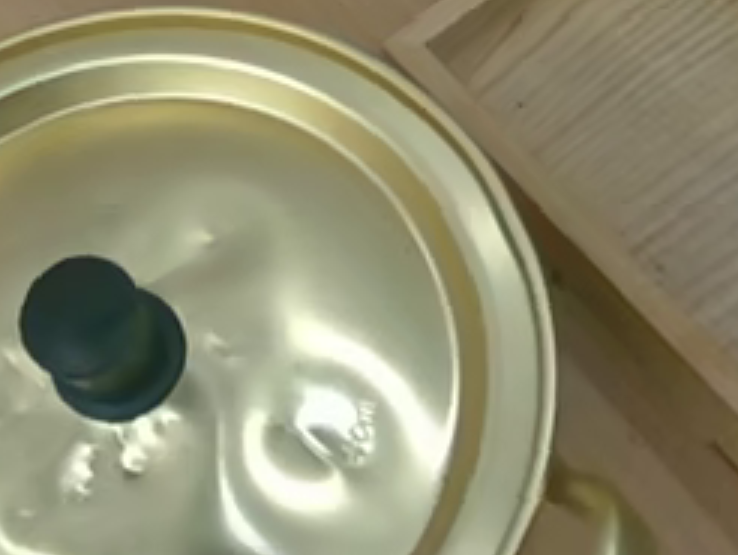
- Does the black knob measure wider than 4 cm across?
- no
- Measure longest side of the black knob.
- about 3.4 cm
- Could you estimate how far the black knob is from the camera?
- about 20.7 cm
